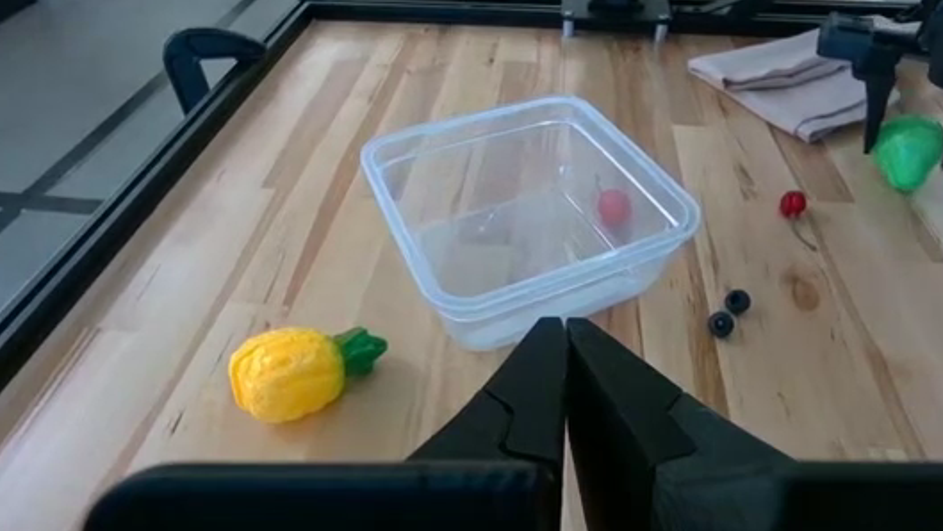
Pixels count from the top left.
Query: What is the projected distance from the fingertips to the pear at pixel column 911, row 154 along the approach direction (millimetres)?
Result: 341 millimetres
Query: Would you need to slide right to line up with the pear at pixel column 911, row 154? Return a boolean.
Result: true
